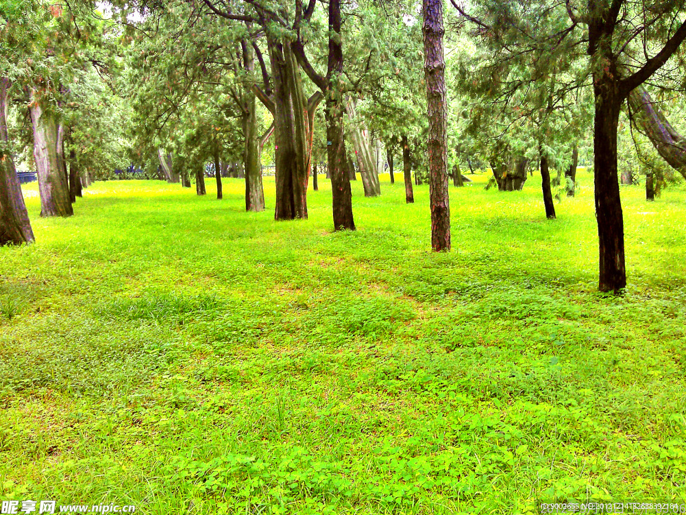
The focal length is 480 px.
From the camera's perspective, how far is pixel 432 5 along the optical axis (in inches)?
398

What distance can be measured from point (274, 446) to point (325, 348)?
2101 millimetres

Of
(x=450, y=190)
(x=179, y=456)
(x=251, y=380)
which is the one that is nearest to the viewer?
(x=179, y=456)

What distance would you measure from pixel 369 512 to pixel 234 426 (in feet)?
5.06

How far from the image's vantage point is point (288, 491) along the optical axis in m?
3.27

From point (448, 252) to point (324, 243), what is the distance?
3322 mm

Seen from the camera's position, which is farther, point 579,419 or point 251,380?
point 251,380

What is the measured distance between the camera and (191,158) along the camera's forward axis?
98.8ft

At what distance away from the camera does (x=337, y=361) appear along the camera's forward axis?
5.46 metres

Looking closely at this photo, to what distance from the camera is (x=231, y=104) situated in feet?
77.3

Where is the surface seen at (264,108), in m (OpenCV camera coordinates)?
(-5.41, -10.30, 33.40)

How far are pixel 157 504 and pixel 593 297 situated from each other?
6.47 metres

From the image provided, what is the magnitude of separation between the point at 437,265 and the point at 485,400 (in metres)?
5.51

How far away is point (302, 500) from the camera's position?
3.22 metres

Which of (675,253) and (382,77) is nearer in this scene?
(675,253)

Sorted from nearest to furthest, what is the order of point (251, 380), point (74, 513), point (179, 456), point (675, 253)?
point (74, 513) < point (179, 456) < point (251, 380) < point (675, 253)

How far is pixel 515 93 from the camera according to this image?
542 inches

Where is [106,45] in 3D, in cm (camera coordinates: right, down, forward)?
(-918, -822, 1868)

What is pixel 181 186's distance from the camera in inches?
1821

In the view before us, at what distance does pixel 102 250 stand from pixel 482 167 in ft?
139

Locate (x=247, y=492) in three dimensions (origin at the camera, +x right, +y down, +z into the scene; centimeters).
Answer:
(-64, 158, 324)

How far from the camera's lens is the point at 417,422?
4052mm

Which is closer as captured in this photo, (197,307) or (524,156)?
(197,307)
